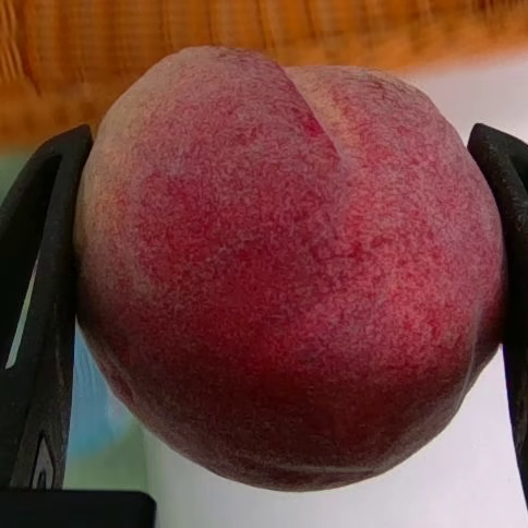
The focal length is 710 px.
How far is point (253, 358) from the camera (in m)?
0.09
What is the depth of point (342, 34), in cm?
32.4
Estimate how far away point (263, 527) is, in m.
0.30
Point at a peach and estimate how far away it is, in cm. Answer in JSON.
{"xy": [289, 220], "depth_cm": 9.2}
